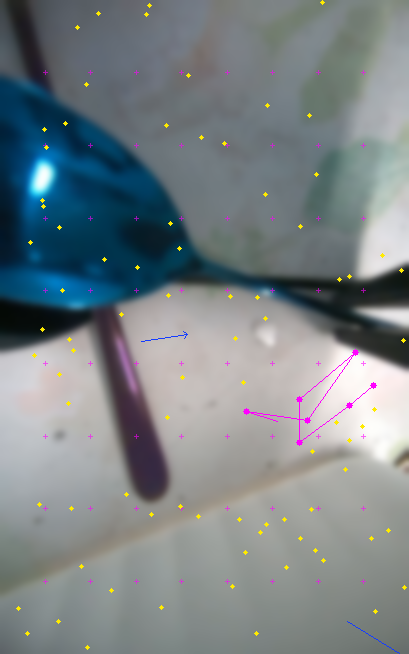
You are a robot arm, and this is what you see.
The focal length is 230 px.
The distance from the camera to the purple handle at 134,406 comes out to 7.5 cm.
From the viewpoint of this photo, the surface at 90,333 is 6.8 cm away.
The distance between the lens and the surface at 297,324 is 9.0 cm.
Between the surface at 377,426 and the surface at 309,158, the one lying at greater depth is the surface at 377,426.
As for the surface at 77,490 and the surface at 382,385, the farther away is the surface at 382,385.
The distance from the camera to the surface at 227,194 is 7.4 cm.
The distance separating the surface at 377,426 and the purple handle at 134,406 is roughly 10.8 cm.
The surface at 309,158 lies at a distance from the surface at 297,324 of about 5.9 cm.
